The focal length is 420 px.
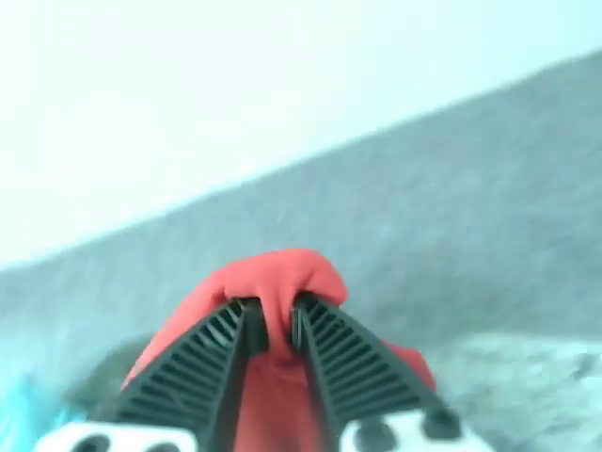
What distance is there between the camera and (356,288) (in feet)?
1.291

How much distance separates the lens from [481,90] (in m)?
0.491

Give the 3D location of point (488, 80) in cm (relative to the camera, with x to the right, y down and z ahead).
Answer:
(21.5, -16.7, 48.5)

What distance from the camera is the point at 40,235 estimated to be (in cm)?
51.6

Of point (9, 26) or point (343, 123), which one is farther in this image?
point (343, 123)

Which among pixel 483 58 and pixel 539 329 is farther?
pixel 483 58

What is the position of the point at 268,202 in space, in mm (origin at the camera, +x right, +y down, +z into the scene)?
(-35, -28, 488)

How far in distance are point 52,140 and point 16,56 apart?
89mm

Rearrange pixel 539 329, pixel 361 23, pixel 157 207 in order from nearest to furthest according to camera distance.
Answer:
pixel 539 329 → pixel 361 23 → pixel 157 207

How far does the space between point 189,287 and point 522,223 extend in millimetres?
329

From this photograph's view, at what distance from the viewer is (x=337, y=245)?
0.428 m

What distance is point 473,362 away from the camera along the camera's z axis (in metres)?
0.329

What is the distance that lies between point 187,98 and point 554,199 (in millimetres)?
362

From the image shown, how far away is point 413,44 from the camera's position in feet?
1.437

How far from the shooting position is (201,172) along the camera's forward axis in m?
0.499

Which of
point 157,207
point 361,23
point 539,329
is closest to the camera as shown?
point 539,329

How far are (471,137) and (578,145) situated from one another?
0.099 m

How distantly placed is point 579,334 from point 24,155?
526 mm

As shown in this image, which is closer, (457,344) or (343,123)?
(457,344)

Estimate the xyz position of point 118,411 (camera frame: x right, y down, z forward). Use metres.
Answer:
(-0.034, 0.035, 0.081)

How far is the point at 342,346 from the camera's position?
0.102 metres

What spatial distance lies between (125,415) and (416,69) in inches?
18.07

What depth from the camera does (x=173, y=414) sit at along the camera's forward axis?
0.082m
